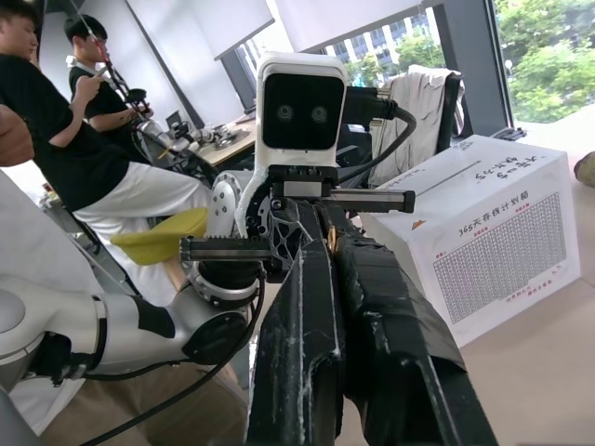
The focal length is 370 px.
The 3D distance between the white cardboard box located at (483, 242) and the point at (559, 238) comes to 0.076 m.
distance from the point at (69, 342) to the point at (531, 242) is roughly 0.388 m
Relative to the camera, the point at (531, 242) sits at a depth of 0.326 m.
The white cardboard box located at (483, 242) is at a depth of 0.318 m.
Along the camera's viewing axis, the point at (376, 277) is 0.067 m out.
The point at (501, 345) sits 0.341 m from the camera.
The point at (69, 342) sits 0.266 m from the camera.
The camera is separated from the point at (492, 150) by 0.363 m.
